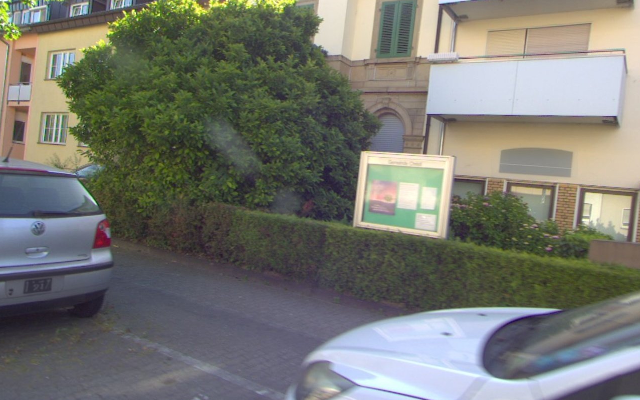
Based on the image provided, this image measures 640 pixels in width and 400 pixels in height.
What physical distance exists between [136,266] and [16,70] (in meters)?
25.8

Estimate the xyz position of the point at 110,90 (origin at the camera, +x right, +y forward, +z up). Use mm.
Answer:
(-3487, 8461, 1747)

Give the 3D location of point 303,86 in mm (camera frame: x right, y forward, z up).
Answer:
(-283, 8879, 1945)

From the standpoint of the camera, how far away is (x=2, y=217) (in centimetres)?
399

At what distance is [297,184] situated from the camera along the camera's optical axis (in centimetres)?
892

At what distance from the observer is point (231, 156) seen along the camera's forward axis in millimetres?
8529

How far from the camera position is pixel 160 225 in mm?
8681

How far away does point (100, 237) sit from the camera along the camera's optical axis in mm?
4703

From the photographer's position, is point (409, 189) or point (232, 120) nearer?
point (409, 189)

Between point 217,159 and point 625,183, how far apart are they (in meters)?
9.11

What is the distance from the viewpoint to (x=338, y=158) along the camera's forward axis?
30.9ft

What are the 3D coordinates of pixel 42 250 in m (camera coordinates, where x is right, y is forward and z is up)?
(-2.29, 4.19, -0.40)

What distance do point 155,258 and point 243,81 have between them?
129 inches

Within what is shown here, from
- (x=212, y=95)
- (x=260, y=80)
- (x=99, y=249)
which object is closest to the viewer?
(x=99, y=249)

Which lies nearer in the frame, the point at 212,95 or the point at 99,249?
the point at 99,249

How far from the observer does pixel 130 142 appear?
8160 millimetres

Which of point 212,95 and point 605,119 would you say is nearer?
point 212,95

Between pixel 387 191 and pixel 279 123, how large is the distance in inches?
88.1

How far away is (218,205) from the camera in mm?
7959

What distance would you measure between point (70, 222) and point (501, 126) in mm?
10961

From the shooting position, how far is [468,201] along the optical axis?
1096 cm

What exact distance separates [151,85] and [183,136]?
1225mm

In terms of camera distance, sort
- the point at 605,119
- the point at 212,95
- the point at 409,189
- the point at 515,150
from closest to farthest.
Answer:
the point at 409,189 < the point at 212,95 < the point at 605,119 < the point at 515,150
